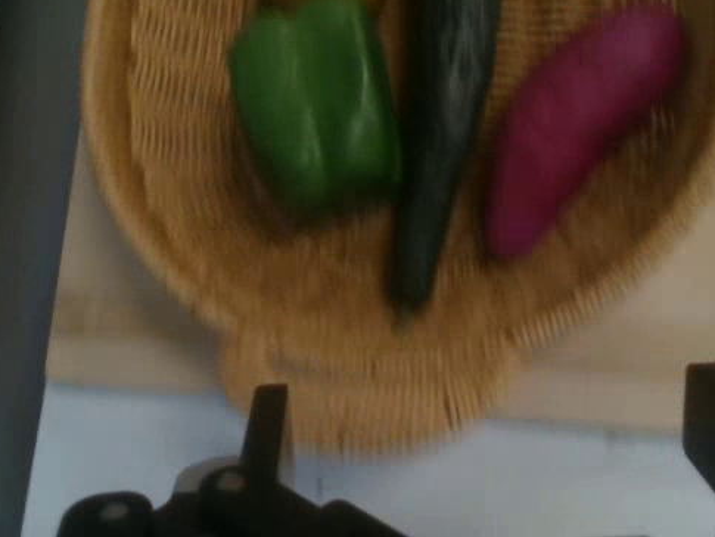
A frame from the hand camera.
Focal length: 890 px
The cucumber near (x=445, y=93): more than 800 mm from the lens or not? No.
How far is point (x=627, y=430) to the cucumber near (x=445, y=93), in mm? That's roughly 163 mm.
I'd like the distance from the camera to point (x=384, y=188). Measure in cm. I'd estimate 37.2 cm.
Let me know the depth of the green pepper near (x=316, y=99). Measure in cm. Roughly 35.9 cm from the viewpoint.
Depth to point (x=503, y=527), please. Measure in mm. Approximately 389 mm.
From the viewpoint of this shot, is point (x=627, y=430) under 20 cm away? No.
